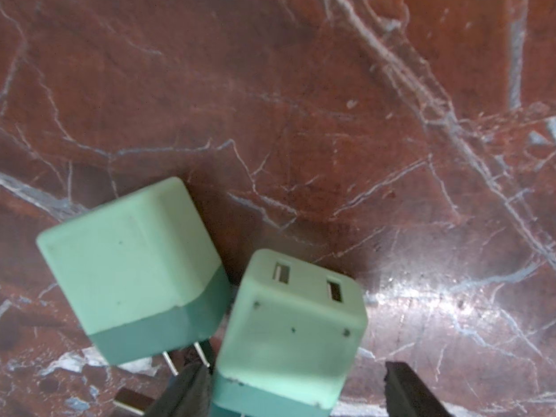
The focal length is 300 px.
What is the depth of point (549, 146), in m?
0.092
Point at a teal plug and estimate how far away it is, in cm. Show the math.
Position in the image: (132, 260)
Endpoints: (106, 203), (173, 349)
Size in pixels = sqrt((173 - 106)**2 + (349 - 203)**2) = 161 px
Real size ~ 4.5 cm
Depth = focal length * real size / size in pixels = 300 * 4.5 / 161 = 8.4 cm
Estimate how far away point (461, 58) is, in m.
0.086
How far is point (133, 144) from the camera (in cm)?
10.0
